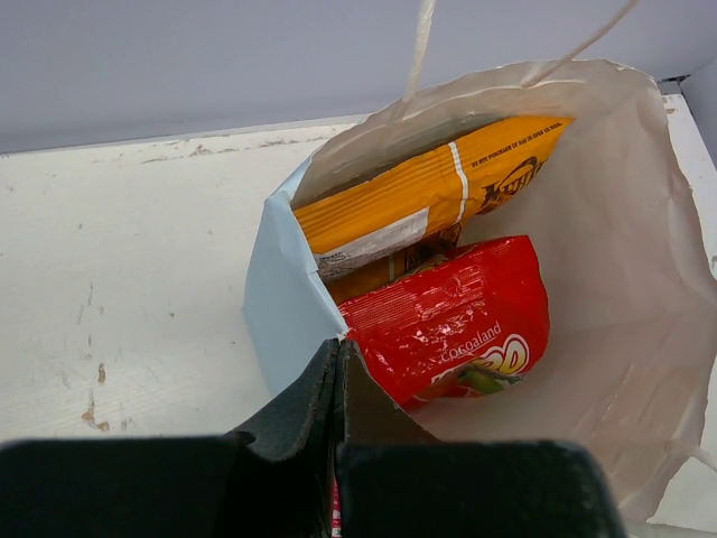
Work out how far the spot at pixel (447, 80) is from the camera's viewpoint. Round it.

Around 0.49 m.

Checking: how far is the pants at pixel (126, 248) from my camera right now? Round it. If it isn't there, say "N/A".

N/A

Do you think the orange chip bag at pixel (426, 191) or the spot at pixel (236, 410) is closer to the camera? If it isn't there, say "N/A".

The orange chip bag at pixel (426, 191).

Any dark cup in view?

No.

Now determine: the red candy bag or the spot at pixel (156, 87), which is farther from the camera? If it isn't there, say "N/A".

The spot at pixel (156, 87).

